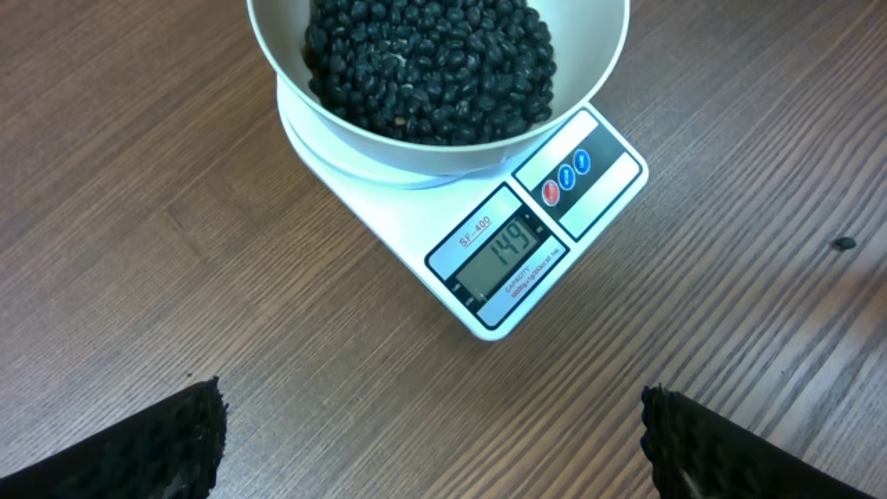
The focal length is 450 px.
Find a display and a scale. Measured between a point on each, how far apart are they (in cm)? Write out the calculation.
Display: at (491, 265), depth ≈ 25.3 cm
Scale: at (491, 229), depth ≈ 25.6 cm
Gap in the image plane ≈ 2.0 cm
Depth gap = 25.6 − 25.3 = 0.3 cm
Straight-line distance = √(gap in the image plane² + depth gap²) = √(2.0² + 0.3²) = 2.0 cm
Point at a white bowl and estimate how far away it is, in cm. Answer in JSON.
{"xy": [586, 21], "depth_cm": 22.7}
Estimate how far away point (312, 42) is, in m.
0.23
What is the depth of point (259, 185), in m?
0.28
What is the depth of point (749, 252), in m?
0.29
